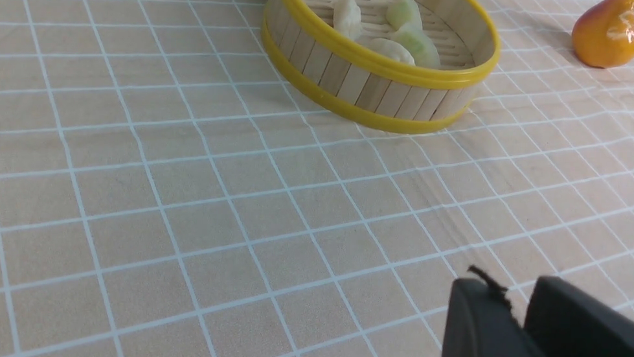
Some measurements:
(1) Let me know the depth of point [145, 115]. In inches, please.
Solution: 17.3 inches
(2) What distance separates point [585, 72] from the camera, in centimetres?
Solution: 79.8 centimetres
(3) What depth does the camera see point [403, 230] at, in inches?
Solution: 18.2 inches
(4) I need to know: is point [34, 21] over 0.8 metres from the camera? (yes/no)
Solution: no
